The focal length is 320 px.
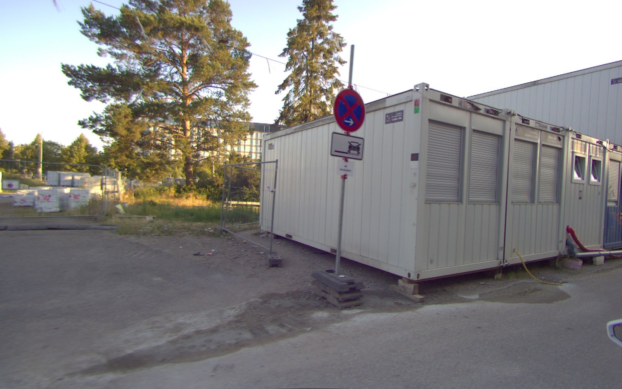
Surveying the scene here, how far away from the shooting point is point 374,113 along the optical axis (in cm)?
469

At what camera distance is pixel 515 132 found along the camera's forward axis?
608cm

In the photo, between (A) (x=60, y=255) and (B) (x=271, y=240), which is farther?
(B) (x=271, y=240)

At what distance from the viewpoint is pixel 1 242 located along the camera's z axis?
21.3ft

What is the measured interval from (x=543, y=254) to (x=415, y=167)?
441 centimetres

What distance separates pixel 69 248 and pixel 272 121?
16.2 ft

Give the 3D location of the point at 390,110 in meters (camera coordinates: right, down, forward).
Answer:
(1.07, -1.15, 4.43)

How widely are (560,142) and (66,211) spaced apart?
16.8 metres

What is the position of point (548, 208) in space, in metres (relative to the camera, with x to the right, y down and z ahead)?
(5.12, 0.24, 6.96)

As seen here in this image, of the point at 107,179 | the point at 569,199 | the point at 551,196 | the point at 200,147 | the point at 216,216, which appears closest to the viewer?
the point at 551,196

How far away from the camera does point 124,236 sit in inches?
315

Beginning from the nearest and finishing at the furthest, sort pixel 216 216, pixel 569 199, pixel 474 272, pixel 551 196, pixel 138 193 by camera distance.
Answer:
pixel 474 272 → pixel 551 196 → pixel 569 199 → pixel 216 216 → pixel 138 193

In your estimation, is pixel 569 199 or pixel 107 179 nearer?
pixel 569 199

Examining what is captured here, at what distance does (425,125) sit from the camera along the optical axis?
4.87 m

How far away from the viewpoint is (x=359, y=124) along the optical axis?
16.1 ft

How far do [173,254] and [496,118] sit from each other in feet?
21.9

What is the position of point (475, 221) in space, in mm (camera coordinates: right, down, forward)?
(2839, 421, 5579)

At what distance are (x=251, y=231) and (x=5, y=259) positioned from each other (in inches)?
186

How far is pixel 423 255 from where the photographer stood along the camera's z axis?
487 centimetres

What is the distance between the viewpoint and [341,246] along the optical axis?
5125mm

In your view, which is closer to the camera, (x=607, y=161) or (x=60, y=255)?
(x=60, y=255)

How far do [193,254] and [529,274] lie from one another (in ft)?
23.3

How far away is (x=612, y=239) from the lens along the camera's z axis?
9278mm
